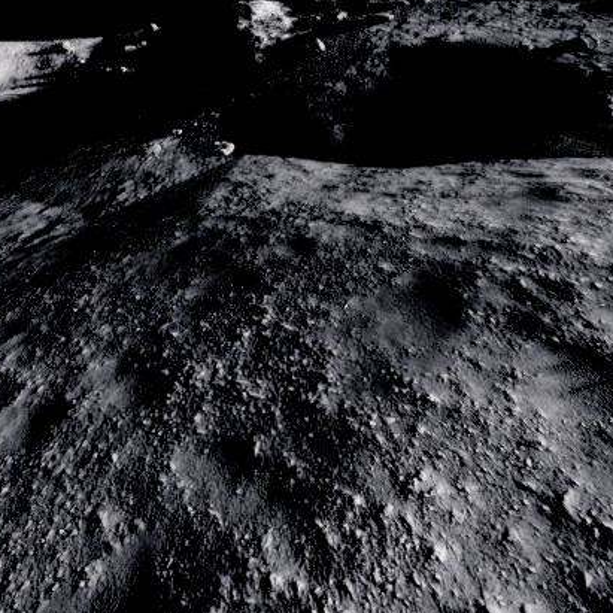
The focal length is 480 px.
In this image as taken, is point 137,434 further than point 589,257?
No

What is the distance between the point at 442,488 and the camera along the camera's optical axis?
3.41 meters

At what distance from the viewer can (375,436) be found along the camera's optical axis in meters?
3.78

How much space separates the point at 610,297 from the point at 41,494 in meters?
5.45

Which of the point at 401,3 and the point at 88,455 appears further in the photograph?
the point at 401,3

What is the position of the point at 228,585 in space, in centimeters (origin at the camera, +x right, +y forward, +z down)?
(-48, 293, 163)

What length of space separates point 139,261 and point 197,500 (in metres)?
4.95

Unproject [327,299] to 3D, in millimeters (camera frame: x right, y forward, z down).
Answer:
(211, 5630, -105)

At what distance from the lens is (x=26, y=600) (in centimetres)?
295

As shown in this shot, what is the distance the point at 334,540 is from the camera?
312cm

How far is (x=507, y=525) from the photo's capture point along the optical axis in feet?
10.5

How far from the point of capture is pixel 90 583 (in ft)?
9.87

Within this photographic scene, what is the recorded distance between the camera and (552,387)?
163 inches

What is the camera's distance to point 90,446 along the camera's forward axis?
401cm

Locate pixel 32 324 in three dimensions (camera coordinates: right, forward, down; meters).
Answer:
(-3.71, 6.06, 0.24)

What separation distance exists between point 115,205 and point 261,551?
11.5 m

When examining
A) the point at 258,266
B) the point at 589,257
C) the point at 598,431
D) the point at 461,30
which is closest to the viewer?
the point at 598,431

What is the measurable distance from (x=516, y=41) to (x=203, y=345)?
1897 centimetres

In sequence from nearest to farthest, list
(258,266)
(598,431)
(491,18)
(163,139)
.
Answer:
(598,431) < (258,266) < (163,139) < (491,18)

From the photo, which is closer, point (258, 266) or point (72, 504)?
point (72, 504)

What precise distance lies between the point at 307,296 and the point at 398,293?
3.40 feet

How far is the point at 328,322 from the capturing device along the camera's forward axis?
519 cm

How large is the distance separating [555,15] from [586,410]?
23882mm
